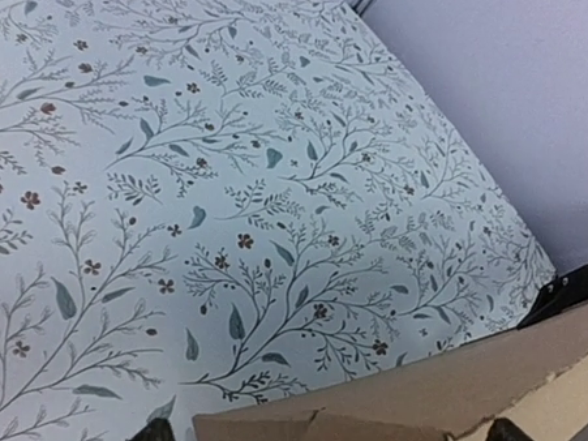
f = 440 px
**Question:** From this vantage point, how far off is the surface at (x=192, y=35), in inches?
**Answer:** 21.4 inches

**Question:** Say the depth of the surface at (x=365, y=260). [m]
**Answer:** 0.481 metres

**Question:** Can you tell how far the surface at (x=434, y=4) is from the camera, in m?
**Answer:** 0.800 metres

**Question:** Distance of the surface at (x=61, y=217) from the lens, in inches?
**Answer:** 13.1 inches

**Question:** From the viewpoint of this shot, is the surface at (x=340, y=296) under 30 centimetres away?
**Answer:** no

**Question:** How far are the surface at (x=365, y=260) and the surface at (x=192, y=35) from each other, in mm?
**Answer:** 363 millimetres

